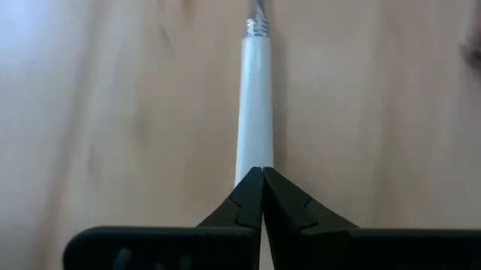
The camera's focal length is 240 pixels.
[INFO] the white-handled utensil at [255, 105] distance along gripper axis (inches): 0.4
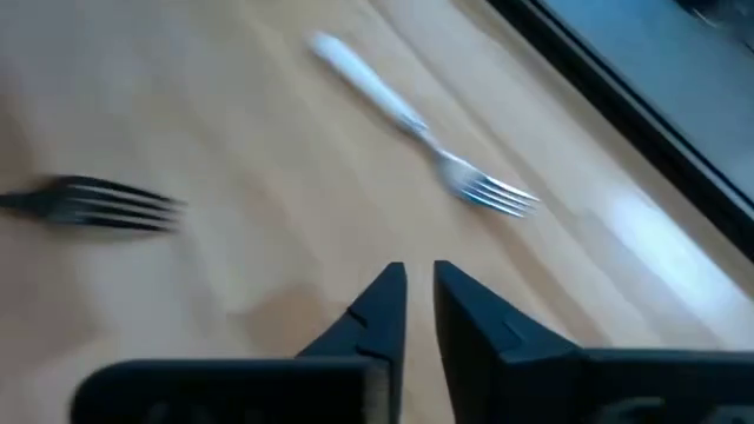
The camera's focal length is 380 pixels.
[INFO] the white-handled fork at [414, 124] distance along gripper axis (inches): 5.6
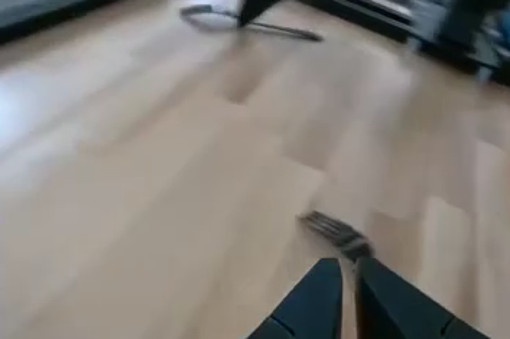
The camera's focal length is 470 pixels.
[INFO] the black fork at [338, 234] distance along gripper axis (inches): 7.5
